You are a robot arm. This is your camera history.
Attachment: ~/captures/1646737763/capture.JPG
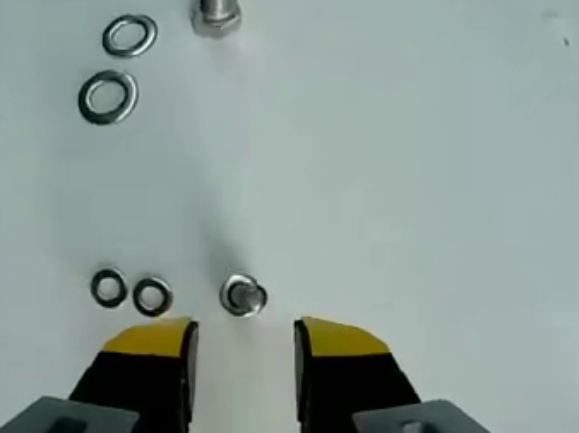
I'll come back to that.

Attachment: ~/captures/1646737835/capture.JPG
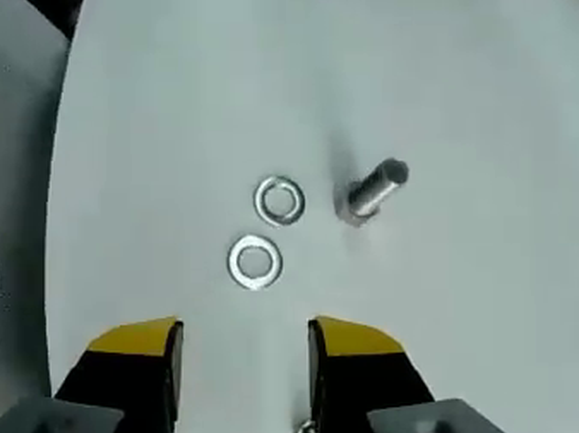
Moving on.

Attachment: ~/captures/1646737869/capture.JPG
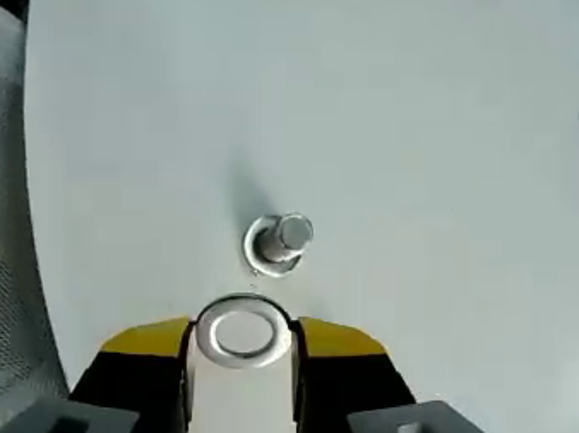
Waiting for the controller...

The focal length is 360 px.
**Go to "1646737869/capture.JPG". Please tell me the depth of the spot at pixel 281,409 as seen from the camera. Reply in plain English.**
Looks like 8.6 in.

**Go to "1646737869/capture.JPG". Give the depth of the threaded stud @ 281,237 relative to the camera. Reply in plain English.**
I'd say 6.6 in.

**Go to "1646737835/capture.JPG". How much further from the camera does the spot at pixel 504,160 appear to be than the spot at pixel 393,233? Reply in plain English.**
My estimate is 2.0 in.

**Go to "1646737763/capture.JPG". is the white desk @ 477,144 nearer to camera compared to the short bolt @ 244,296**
No.

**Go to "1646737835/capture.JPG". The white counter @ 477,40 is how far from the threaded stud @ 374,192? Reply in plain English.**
Somewhere around 12.2 in.

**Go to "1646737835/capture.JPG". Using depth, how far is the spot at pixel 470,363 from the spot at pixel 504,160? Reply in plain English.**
Just about 7.8 in.

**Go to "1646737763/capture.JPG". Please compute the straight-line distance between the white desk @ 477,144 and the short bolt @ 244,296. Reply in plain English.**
I get 7.1 in.

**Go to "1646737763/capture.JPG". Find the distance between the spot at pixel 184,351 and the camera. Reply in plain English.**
I'd say 3.6 in.

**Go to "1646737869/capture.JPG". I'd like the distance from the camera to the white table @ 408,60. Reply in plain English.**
The camera is 11.5 in from the white table @ 408,60.

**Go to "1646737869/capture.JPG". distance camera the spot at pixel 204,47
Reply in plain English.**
It's 9.9 in away.

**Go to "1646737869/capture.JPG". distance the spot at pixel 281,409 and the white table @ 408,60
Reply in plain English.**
Straight line: 11.6 in.

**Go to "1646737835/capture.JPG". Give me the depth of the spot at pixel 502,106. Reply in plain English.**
The camera is 13.6 in from the spot at pixel 502,106.

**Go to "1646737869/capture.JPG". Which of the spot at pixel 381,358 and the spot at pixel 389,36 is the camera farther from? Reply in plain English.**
The spot at pixel 389,36 is deeper.

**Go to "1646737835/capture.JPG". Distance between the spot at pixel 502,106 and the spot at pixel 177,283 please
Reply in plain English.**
14.7 in or so.

